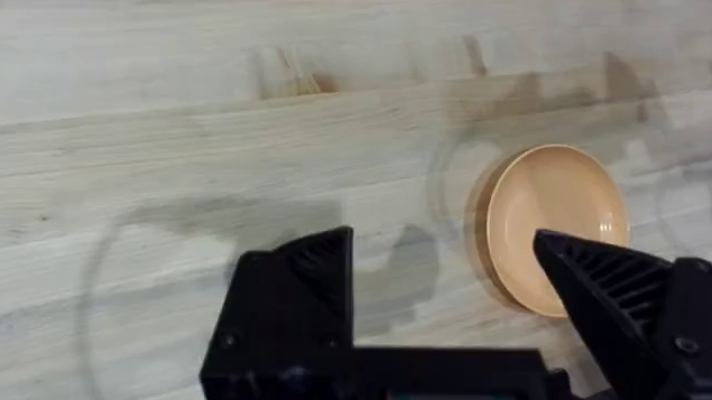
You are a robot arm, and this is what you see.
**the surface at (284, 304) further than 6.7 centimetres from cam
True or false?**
True

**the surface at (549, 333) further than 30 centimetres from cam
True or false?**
True

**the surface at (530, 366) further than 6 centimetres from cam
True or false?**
True

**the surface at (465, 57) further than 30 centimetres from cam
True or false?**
True

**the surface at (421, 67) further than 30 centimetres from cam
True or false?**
True

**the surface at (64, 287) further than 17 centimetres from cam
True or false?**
True

